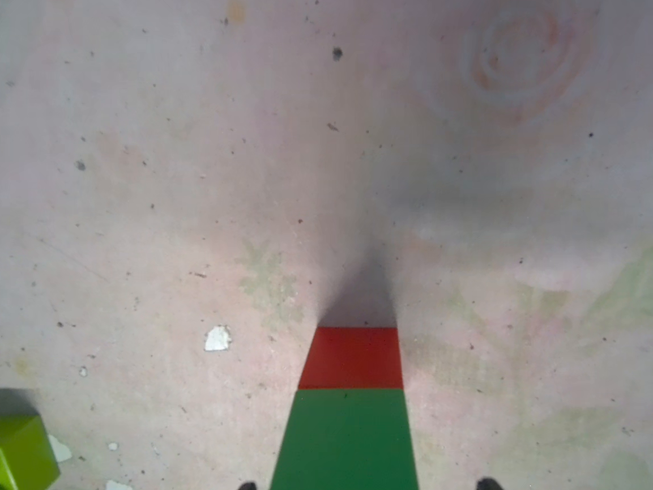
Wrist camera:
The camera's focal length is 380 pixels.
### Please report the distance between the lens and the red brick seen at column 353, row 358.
5 inches

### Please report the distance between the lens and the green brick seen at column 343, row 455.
3 inches

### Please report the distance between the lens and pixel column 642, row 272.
5 inches

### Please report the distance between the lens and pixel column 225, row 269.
6 inches

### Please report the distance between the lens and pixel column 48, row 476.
7 inches

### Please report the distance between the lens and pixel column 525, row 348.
6 inches

